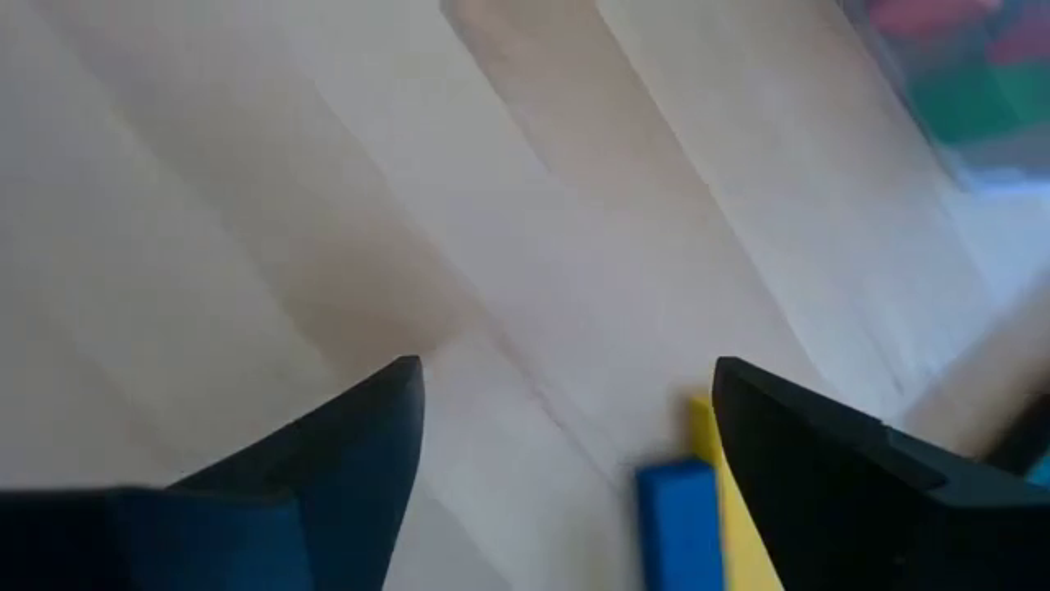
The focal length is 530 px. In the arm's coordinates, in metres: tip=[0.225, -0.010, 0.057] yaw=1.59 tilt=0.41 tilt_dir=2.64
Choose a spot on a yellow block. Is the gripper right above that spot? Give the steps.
Yellow block: at (745, 557)
Going straight down, the gripper lands at: (512, 346)
Gap right in the image ≈ 0.082 m
Gap up in the image ≈ -0.075 m
Image right, in the arm's axes = (cos(yaw), sin(yaw)) = (cos(1.59), sin(1.59)) = (-0.019, 1.000)
Image up, in the arm's axes = (-sin(yaw), cos(yaw)) = (-1.000, -0.019)
Move = gap right · image right + gap up · image up = 0.082 · (-0.019, 1.000) + (-0.075) · (-1.000, -0.019) = (0.073, 0.083) m
Goal = tip + move = (0.225, -0.010) + (0.073, 0.083) = (0.298, 0.073) m
Distance to move = √(0.073² + 0.083²) = 0.111 m
Lined up (within 0.02 m)? 0.111 ≥ 0.02, so no
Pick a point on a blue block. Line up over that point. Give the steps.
Blue block: at (676, 485)
Going straight down, the gripper lands at: (512, 346)
Gap right in the image ≈ 0.053 m
Gap up in the image ≈ -0.045 m
Image right, in the arm's axes = (cos(yaw), sin(yaw)) = (cos(1.59), sin(1.59)) = (-0.019, 1.000)
Image up, in the arm's axes = (-sin(yaw), cos(yaw)) = (-1.000, -0.019)
Move = gap right · image right + gap up · image up = 0.053 · (-0.019, 1.000) + (-0.045) · (-1.000, -0.019) = (0.044, 0.054) m
Goal = tip + move = (0.225, -0.010) + (0.044, 0.054) = (0.269, 0.044) m
Distance to move = √(0.044² + 0.054²) = 0.070 m
Lined up before moving (within 0.02 m)? 0.070 ≥ 0.02, so no
